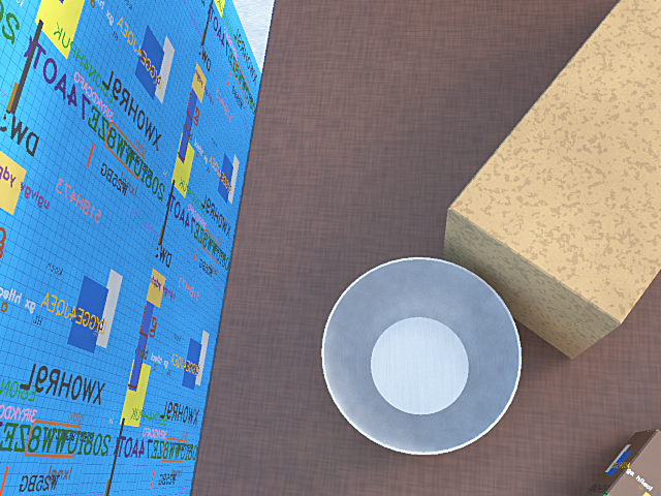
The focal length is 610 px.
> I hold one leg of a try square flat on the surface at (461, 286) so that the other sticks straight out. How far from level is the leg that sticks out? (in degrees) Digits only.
20
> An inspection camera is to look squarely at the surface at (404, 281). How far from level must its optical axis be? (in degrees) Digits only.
25
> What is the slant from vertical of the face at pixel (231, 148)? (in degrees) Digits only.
0
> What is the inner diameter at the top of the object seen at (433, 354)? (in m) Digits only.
0.09
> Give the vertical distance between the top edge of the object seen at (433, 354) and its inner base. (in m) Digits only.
0.04
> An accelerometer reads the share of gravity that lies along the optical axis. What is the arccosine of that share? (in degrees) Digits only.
21
